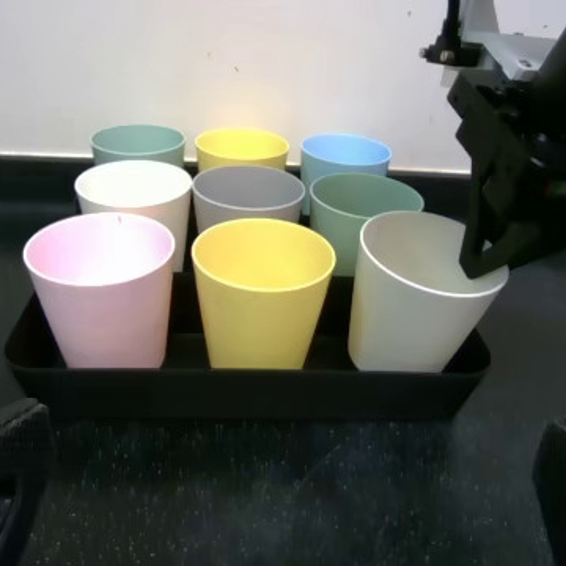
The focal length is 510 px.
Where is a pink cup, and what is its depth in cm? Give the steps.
Position in the image: (98, 257)
Edges: (99, 214), (99, 367)
Apparent span = 367 - 214 = 153 px
Physical span ≈ 8.4 cm
Distance = focal length * physical span / apparent span = 510 * 8.4 / 153 = 28.0 cm
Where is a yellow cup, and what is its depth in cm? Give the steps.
Position in the image: (263, 257)
Edges: (261, 366), (264, 218)
Apparent span = sqrt((264 - 261)^2 + (366 - 218)^2) = 148 px
Physical span ≈ 8.3 cm
Distance = focal length * physical span / apparent span = 510 * 8.3 / 148 = 28.6 cm
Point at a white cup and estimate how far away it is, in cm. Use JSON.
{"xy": [420, 305], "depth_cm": 24.4}
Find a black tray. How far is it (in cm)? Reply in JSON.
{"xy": [321, 392], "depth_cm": 27.2}
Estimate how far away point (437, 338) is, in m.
0.257
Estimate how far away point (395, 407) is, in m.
0.285
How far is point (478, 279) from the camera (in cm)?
26.8
